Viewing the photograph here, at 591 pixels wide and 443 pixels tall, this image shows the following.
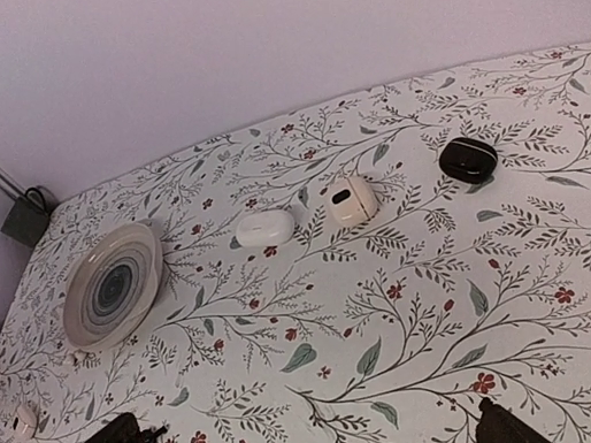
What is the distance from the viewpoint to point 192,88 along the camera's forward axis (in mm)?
529

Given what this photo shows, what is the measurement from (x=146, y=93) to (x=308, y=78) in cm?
24.4

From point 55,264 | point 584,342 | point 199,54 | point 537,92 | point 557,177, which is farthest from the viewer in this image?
point 55,264

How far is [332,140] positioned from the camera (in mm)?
460

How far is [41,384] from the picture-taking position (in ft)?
1.474

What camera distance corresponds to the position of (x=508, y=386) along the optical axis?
22.5 cm

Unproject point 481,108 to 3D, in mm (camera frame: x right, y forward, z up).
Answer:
(202, 385, 125)

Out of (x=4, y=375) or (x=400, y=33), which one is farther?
(x=4, y=375)

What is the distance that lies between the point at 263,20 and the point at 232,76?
9.8 centimetres

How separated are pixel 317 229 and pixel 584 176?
0.862 feet

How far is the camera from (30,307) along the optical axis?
1.914 feet

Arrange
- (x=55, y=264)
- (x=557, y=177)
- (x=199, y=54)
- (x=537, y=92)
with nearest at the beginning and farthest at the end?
(x=557, y=177)
(x=537, y=92)
(x=199, y=54)
(x=55, y=264)

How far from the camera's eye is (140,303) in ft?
1.334

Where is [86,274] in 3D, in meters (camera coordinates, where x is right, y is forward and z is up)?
(-0.307, 0.518, -0.075)

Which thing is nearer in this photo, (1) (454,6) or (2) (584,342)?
(2) (584,342)

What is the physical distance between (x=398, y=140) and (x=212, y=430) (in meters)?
0.345

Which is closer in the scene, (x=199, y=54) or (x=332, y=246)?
(x=332, y=246)

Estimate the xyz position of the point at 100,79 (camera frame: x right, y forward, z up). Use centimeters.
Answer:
(-29.7, 52.2, 21.7)

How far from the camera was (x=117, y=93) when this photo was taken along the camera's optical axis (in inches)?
21.40

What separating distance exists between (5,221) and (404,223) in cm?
82.1

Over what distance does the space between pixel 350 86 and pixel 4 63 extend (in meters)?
0.562

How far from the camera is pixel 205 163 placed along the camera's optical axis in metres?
0.561

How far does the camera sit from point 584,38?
37.2 cm
